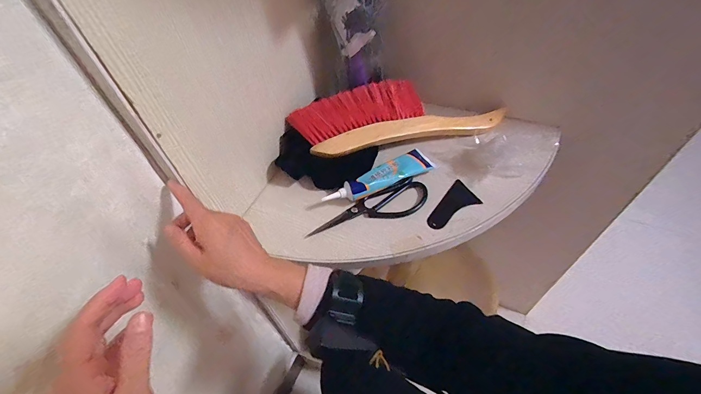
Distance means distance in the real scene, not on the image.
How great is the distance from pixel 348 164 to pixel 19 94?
0.389 meters

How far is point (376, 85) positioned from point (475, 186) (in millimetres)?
231

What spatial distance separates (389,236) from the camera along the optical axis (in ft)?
1.514

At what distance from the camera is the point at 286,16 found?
54.6 cm

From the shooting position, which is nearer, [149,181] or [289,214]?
[149,181]

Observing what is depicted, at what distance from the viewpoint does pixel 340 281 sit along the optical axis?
36.5cm

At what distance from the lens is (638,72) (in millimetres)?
345

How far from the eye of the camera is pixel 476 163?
1.723 feet

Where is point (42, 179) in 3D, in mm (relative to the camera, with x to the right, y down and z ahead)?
(-257, -14, 274)

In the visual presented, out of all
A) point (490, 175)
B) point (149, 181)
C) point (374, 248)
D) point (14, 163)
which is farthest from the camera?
point (490, 175)

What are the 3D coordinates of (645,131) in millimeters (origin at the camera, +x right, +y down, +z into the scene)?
(450, -101, 500)

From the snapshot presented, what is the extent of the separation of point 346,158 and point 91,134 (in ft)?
1.113

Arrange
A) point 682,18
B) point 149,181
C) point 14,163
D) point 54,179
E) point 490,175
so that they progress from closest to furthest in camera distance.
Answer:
point 682,18, point 14,163, point 54,179, point 149,181, point 490,175

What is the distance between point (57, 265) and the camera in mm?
303

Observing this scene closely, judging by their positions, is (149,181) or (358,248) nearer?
(149,181)

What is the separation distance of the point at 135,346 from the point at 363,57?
0.481 metres

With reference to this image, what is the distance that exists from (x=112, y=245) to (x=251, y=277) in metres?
0.150

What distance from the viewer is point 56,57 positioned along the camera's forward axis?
26.2 cm

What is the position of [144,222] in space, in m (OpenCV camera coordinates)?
(-0.235, 0.029, 0.373)

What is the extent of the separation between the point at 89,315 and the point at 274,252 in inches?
9.45

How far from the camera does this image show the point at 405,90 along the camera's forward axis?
544 mm

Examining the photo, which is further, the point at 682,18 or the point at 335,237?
the point at 335,237

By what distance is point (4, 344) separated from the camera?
286mm
